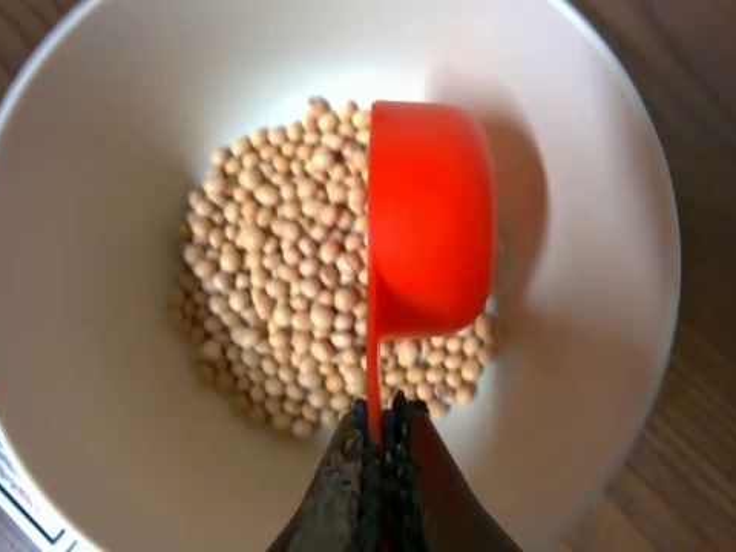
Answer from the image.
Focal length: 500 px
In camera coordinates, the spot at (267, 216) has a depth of 188 millimeters.
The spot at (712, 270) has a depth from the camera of 208 millimeters.
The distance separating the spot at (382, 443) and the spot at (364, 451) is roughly 5 millimeters.
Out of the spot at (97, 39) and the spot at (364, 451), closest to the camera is the spot at (364, 451).
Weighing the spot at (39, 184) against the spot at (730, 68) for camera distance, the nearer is the spot at (39, 184).
